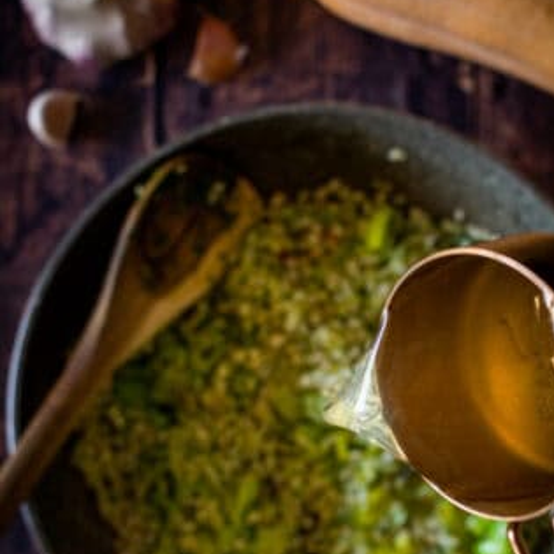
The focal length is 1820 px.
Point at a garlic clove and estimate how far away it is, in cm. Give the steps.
Location: (215, 51)
Opposite edges: (210, 83), (220, 20)
Size in the image = sqrt((220 - 210)**2 + (83 - 20)**2) = 64 px
Real size ~ 2.8 cm
Depth = focal length * real size / size in the image = 1820 * 2.8 / 64 = 79.6 cm
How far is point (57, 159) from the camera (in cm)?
80.4
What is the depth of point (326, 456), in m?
0.78
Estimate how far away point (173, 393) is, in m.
0.78
